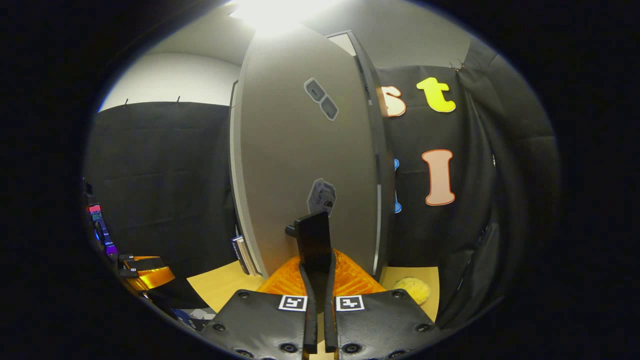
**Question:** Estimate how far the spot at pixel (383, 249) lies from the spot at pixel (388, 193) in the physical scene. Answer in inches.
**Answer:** around 5.4 inches

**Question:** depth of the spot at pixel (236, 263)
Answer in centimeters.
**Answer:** around 84.1 centimeters

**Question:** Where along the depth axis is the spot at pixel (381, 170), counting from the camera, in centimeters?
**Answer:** around 26.9 centimeters

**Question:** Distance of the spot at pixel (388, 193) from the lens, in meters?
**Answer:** around 0.272 meters

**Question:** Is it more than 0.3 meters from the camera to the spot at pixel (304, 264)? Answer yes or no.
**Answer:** no

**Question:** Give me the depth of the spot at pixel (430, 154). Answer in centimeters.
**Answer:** around 66.0 centimeters

